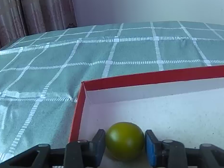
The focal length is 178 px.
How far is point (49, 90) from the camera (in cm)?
26.1
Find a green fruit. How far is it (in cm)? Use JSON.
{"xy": [125, 140], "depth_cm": 13.4}
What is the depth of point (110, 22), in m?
1.143
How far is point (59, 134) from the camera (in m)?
0.188
